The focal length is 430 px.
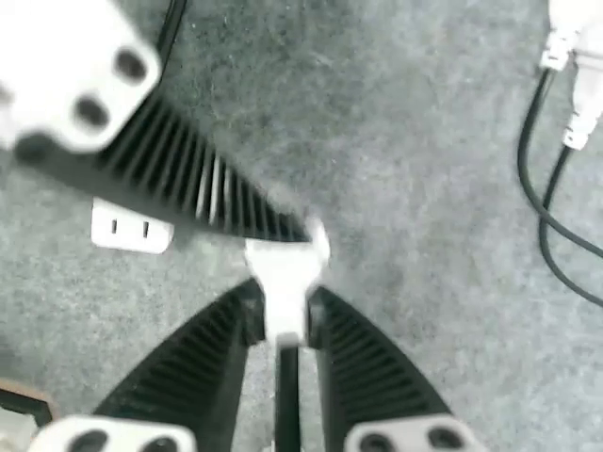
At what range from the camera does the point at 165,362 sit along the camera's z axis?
0.305 feet

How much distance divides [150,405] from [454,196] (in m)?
0.185

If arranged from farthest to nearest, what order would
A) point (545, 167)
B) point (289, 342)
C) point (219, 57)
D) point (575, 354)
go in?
point (575, 354) → point (545, 167) → point (219, 57) → point (289, 342)

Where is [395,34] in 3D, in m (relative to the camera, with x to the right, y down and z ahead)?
(0.044, -0.084, 0.192)

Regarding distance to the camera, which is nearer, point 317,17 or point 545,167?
point 317,17

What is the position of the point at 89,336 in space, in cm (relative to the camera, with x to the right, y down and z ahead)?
(-10.5, 5.8, 21.8)

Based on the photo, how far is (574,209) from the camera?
0.235 m

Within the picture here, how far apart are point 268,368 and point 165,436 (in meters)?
0.172

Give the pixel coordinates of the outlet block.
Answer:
(133, 229)

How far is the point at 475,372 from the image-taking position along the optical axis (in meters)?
0.263

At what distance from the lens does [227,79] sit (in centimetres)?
18.8

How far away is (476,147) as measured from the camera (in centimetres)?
21.5

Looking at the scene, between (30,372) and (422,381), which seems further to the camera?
(30,372)

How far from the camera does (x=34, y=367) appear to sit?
0.219 m

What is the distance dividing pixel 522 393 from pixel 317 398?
0.135 metres

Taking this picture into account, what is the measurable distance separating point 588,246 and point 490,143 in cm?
9.2

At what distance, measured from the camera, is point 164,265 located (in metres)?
0.211

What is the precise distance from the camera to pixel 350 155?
20.7 centimetres
